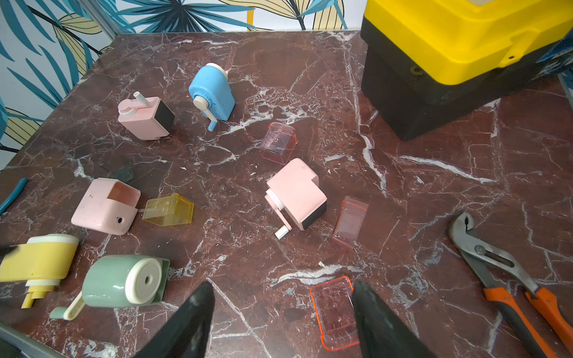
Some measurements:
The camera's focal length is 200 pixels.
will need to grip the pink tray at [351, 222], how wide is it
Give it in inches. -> 1.1
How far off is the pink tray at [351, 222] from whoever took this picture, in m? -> 0.254
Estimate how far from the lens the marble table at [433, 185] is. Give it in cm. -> 30.7
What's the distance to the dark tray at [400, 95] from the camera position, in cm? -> 29.8
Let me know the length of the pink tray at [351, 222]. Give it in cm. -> 5.7
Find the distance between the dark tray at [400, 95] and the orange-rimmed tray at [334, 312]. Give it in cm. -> 29.8
